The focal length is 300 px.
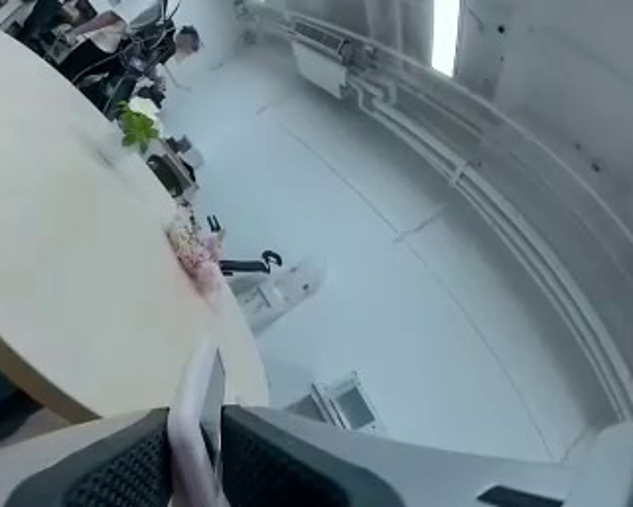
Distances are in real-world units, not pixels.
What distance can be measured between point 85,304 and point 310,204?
332.2cm

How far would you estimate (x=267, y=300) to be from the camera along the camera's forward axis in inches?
107.67

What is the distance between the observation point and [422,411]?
257.6 centimetres

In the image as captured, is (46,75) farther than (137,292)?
Yes

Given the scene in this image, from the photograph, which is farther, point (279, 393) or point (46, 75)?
point (279, 393)

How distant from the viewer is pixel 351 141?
3799mm

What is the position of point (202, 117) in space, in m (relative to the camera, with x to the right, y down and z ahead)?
(-1.654, -2.196, 4.259)

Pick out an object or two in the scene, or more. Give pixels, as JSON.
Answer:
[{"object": "calculator", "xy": [198, 444]}]

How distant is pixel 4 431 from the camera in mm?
443

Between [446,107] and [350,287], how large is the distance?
2089mm

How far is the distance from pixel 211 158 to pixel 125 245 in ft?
12.89

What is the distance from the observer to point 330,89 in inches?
154.00

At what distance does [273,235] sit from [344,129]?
68.31 inches

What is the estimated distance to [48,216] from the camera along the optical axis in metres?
0.21

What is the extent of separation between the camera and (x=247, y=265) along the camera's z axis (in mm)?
2716

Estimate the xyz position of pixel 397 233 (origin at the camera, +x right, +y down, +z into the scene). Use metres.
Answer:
(0.832, -0.201, 3.260)

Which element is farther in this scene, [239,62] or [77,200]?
[239,62]

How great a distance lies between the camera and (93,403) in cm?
14.3
